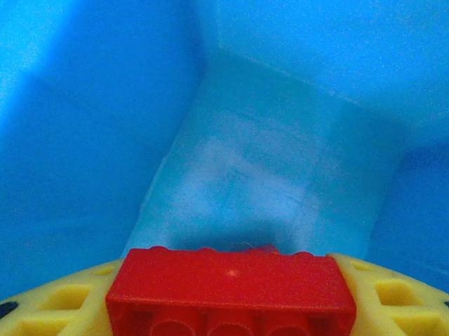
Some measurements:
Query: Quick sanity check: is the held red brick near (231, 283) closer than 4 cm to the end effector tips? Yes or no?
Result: Yes.
